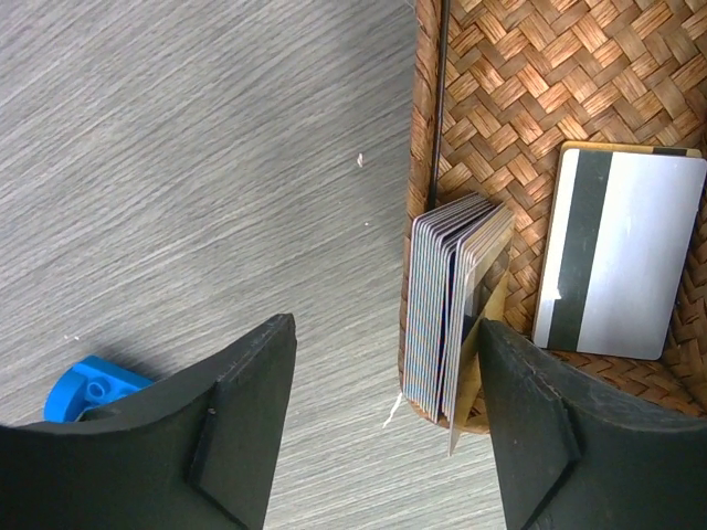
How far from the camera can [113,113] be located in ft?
0.743

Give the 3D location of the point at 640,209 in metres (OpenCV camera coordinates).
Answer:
(0.113, -0.022, 0.178)

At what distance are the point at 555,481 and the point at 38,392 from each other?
0.302 metres

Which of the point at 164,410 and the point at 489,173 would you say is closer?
the point at 164,410

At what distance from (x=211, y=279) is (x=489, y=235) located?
0.478 ft

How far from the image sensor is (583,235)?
0.186 metres

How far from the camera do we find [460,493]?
24.6 cm

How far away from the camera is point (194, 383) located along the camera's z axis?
0.305 ft

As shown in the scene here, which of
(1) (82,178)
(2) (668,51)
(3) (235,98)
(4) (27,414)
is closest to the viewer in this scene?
(2) (668,51)

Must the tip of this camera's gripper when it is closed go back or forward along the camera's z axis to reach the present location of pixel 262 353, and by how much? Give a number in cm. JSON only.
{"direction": "back", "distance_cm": 3.3}

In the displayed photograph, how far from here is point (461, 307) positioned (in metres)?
0.127

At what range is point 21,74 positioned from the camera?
0.759ft

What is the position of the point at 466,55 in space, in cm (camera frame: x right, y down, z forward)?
(4.5, -8.2, 18.4)

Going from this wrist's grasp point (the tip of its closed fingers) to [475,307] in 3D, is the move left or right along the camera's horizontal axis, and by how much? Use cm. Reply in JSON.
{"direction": "right", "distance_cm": 2.7}

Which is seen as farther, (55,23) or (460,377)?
(55,23)

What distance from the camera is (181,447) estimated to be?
2.90 inches

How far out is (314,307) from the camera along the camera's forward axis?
0.763 ft

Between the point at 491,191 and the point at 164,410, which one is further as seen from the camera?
the point at 491,191

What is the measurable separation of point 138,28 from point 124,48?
1.1 cm

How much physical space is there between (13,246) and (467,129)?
238 mm

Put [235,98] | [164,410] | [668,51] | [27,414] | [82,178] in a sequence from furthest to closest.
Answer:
1. [27,414]
2. [82,178]
3. [235,98]
4. [668,51]
5. [164,410]

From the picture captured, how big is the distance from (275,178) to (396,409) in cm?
12.7

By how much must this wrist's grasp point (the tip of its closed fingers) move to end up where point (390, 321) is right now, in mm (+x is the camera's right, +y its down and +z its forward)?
(8, 8, 77)

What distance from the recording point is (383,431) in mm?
245

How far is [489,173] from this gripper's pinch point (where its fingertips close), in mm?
87

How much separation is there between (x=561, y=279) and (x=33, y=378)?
0.951 ft

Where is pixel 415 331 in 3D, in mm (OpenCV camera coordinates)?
(19, 20, 140)
